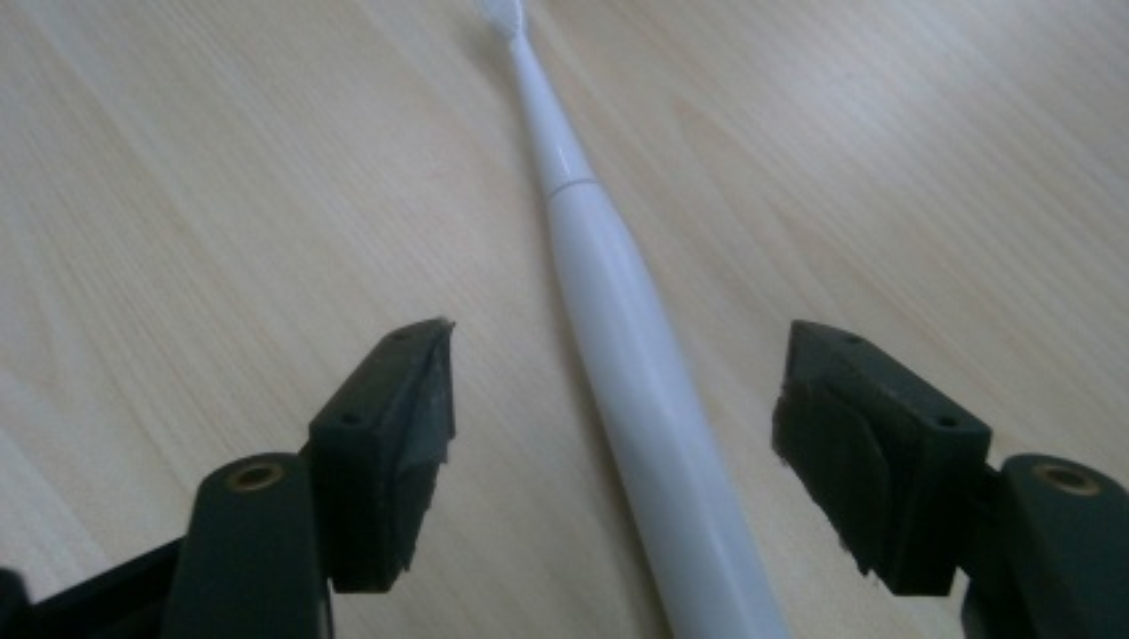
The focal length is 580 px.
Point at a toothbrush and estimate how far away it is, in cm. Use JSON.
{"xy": [714, 592], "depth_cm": 13.6}
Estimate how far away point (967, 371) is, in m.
0.191
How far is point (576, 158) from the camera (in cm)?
17.8
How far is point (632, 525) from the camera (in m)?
0.157
